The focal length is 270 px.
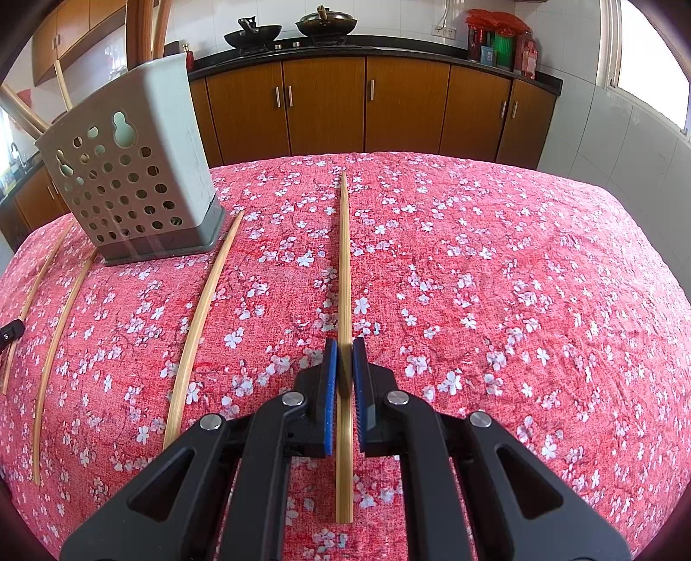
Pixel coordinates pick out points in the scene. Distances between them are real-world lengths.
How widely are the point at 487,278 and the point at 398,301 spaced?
6.7cm

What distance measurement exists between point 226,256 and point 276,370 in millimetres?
92

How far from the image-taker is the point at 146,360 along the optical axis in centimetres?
11.8

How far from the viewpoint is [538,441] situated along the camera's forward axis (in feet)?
0.29

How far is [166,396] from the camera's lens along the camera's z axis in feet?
0.35

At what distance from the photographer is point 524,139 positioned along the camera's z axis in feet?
3.77

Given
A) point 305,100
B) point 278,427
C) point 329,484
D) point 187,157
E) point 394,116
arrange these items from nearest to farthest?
1. point 278,427
2. point 329,484
3. point 187,157
4. point 305,100
5. point 394,116

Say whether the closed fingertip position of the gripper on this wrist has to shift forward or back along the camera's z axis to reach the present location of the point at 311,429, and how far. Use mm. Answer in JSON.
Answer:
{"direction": "back", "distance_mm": 61}

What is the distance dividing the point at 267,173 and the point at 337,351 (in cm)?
20.5

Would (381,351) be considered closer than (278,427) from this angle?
No

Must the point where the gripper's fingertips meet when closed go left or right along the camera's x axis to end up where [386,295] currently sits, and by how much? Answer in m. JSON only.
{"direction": "right", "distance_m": 0.022}

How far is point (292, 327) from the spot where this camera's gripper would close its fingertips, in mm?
32

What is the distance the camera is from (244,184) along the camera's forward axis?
24.0 cm

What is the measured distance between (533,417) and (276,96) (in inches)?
52.83

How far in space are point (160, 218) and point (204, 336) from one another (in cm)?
9.3

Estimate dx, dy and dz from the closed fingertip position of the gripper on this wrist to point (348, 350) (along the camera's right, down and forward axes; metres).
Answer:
(0.001, -0.003, -0.005)

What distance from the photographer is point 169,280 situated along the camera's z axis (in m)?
0.16

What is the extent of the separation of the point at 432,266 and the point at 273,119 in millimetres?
1250

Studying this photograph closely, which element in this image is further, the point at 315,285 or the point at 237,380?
the point at 315,285

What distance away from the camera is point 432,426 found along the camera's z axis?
63mm

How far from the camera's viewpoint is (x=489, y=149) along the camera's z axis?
1229 millimetres

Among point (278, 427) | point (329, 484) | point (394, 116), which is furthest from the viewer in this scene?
point (394, 116)

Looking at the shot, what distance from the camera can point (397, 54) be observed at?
857 mm

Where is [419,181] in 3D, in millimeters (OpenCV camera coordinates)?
(73, -98, 242)

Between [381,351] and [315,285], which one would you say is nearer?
[381,351]

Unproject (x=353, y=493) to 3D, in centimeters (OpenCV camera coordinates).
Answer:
(0.3, 8.8, 8.4)

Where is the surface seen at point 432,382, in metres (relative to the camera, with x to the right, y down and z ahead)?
(0.042, 0.049, 0.116)
